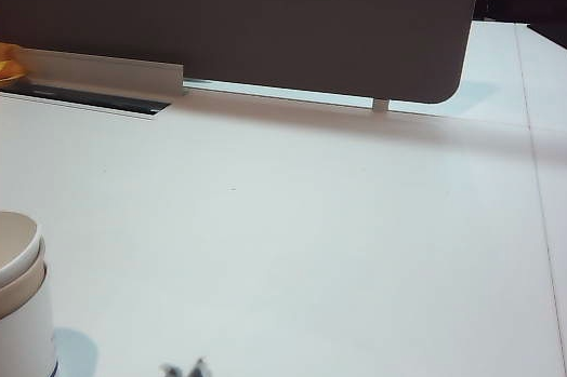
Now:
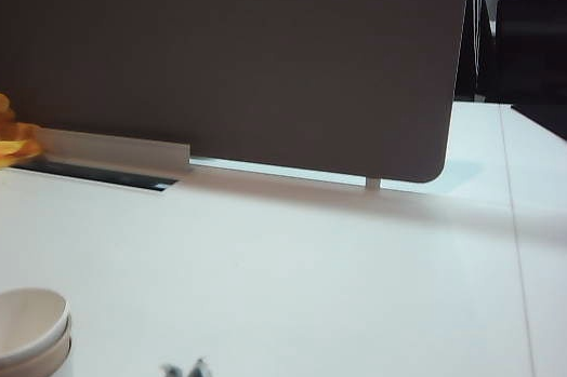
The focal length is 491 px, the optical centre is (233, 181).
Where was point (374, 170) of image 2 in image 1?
[383, 90]
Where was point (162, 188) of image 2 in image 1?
[155, 112]
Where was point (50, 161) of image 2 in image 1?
[33, 84]
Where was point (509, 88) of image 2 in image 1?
[521, 9]
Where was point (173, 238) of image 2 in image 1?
[166, 163]
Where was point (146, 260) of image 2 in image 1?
[137, 186]
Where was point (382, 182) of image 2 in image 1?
[390, 103]
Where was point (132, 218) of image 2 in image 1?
[122, 143]
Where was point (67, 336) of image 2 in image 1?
[40, 262]
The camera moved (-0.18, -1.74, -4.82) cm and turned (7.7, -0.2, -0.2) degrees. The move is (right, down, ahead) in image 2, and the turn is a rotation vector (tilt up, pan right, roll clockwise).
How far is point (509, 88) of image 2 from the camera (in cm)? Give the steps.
Match in image 1: (521, 9)
Lens distortion: small
Without the rotation = (521, 9) rotated by (-7.7, 0.2, 0.2) degrees = (513, 81)
Shift in y = 81 - 88 = -7 px, too small to triangulate
Depth ~ 269.1 cm
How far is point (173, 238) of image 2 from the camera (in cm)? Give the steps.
Match in image 1: (166, 163)
Lens distortion: small
Without the rotation = (166, 163) rotated by (-7.7, 0.2, 0.2) degrees = (167, 229)
Shift in y = 229 - 238 = -9 px, too small to triangulate
Depth ~ 66.4 cm
